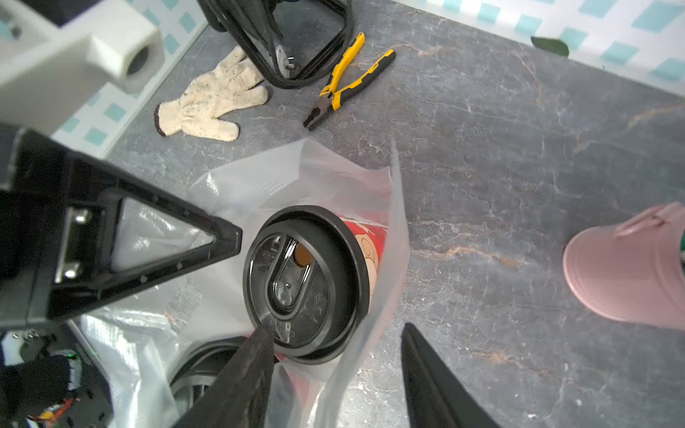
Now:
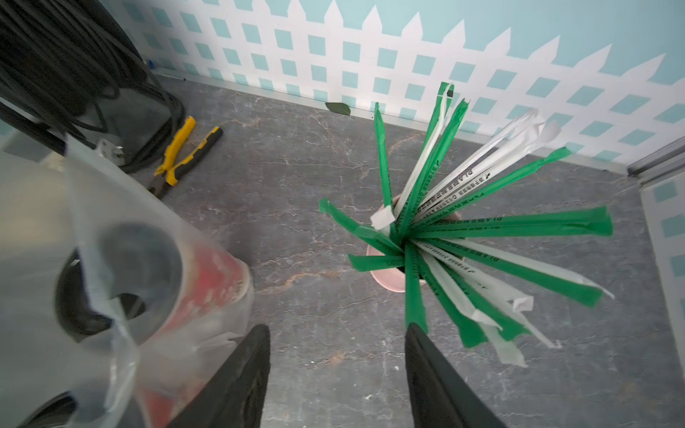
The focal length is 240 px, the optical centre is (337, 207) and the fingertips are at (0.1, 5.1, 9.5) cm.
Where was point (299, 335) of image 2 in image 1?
[455, 314]
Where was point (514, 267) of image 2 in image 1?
out of view
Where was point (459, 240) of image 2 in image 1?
out of view
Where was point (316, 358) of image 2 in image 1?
[472, 346]
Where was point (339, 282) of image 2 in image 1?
[516, 273]
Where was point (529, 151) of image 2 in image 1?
out of view
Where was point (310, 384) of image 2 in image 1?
[461, 370]
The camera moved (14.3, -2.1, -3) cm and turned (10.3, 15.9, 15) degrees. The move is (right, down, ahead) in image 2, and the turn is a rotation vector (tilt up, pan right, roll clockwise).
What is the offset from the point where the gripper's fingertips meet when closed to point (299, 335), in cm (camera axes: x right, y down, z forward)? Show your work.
In image 1: (455, 314)
Lens distortion: small
Without the rotation = (455, 314) rotated by (-10.3, -15.9, -15) degrees = (415, 329)
Parallax in x = 415 - 299 = 116 px
Pixels from centre = 415 - 337 = 78 px
Depth = (focal length · move right - pixels from centre · move ahead) / parallax = (240 · 14.3 - 78 · (-3)) / 116 = (3432 - (-234)) / 116 = 3666 / 116 = 31.6 cm
Right of the camera ≈ -4.9 cm
Down from the camera ≈ 15.8 cm
From the fingertips = (right, down, depth) - fingertips = (-4.9, 15.8, 31.6) - (0.1, 5.1, 9.5) = (-5.0, 10.7, 22.1) cm
Between the fingers? no
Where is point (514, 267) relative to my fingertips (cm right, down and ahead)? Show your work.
In image 1: out of view, so can't triangulate
Depth by eye ≈ 19.2 cm
Right of the camera ≈ 14.2 cm
Down from the camera ≈ 4.5 cm
From the fingertips = (right, down, depth) - fingertips = (14.2, 4.5, 19.2) - (0.1, 5.1, 9.5) = (14.1, -0.6, 9.7) cm
Between the fingers? no
